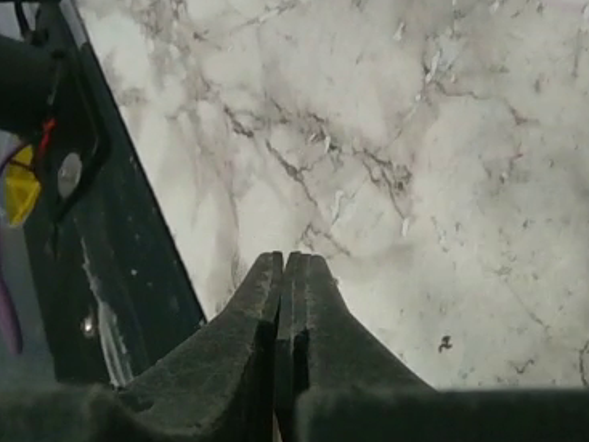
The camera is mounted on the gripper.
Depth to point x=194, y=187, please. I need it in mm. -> 339 millimetres
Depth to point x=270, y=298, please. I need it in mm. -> 112 millimetres
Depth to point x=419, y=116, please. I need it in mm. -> 239 millimetres
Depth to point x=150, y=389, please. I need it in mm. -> 78 millimetres
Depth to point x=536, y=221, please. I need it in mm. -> 198 millimetres
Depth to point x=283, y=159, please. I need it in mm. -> 292 millimetres
